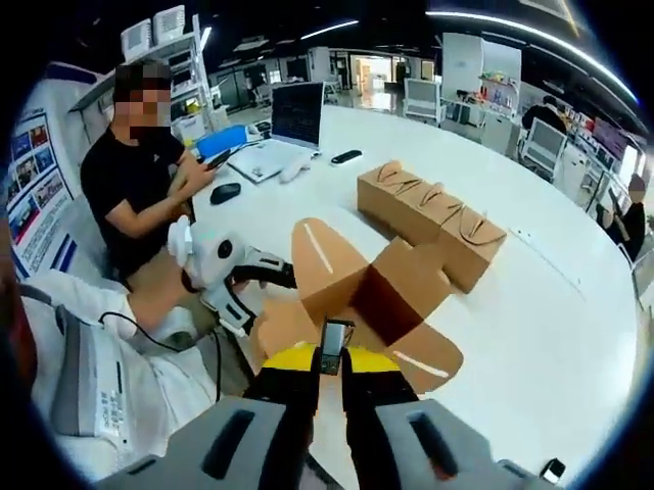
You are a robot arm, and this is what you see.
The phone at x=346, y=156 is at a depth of 64 cm.
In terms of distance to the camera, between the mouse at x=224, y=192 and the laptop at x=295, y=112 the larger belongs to the laptop.
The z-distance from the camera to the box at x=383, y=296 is 25 cm.
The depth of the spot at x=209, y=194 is 60 cm.
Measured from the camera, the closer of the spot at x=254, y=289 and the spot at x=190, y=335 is the spot at x=254, y=289.
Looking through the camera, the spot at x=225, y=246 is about 22 cm away.
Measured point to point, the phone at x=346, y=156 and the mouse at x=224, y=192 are 39 cm apart.
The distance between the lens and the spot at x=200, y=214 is 53 cm.
